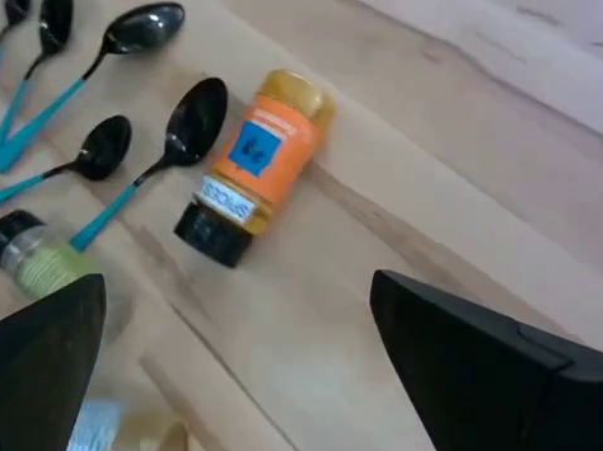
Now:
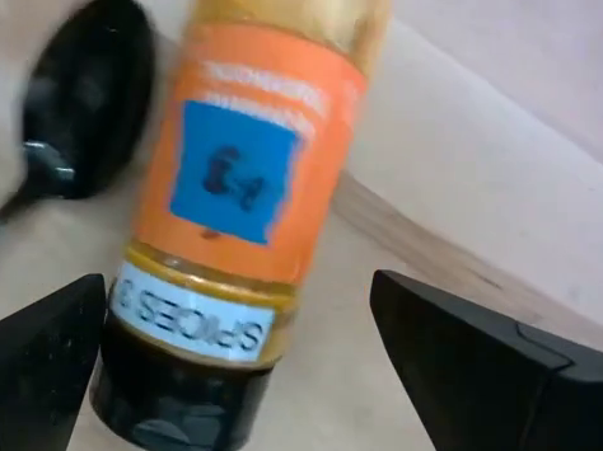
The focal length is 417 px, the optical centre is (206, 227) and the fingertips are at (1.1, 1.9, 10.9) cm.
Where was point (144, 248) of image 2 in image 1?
[215, 170]
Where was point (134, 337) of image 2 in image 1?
[201, 201]
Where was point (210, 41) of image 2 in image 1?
[261, 101]
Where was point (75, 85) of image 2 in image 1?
[193, 112]
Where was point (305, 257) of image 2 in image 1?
[277, 190]
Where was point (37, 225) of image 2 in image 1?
[165, 178]
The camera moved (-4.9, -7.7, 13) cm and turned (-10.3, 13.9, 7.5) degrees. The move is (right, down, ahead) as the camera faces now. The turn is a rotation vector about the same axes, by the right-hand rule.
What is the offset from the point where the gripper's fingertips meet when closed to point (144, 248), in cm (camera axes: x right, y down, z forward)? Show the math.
In image 1: (215, 170)
Lens distortion: small
Corrected for the turn = (215, 170) rotated by (10.3, -13.9, -7.5) degrees = (97, 94)
Disparity in y = 94 − 248 = -154 px
Pixels from centre = 94 − 227 = -133 px
Depth = (focal length × move down − pixels from centre × move ahead) ÷ disparity = (417 × (-7.7) − (-133) × 13) ÷ (-154) = (-3210.9 − (-1729)) ÷ (-154) = -1481.9 ÷ (-154) = 9.6 cm
Right of the camera = (x − centre x) × depth ÷ focal length = (144 − 206) × 9.6 ÷ 417 = -1.4 cm
Down from the camera = (y − centre y) × depth ÷ focal length = (248 − 227) × 9.6 ÷ 417 = 0.5 cm
From the fingertips = (right, down, depth) − fingertips = (-1.4, 0.5, 9.6) − (1.1, 1.9, 10.9) = (-2.5, -1.4, -1.3) cm
Is that point where the fingertips would close? maybe
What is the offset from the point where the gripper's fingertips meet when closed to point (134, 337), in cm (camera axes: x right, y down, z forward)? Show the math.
In image 1: (201, 201)
Lens distortion: small
Corrected for the turn = (201, 201) rotated by (10.3, -13.9, -7.5) degrees = (87, 129)
Disparity in y = 129 − 337 = -208 px
Pixels from centre = 129 − 227 = -98 px
Depth = (focal length × move down − pixels from centre × move ahead) ÷ disparity = (417 × (-7.7) − (-98) × 13) ÷ (-208) = (-3210.9 − (-1274)) ÷ (-208) = -1936.9 ÷ (-208) = 9.3 cm
Right of the camera = (x − centre x) × depth ÷ focal length = (134 − 206) × 9.3 ÷ 417 = -1.6 cm
Down from the camera = (y − centre y) × depth ÷ focal length = (337 − 227) × 9.3 ÷ 417 = 2.5 cm
From the fingertips = (right, down, depth) − fingertips = (-1.6, 2.5, 9.3) − (1.1, 1.9, 10.9) = (-2.7, 0.6, -1.6) cm
Is that point where the fingertips would close? maybe
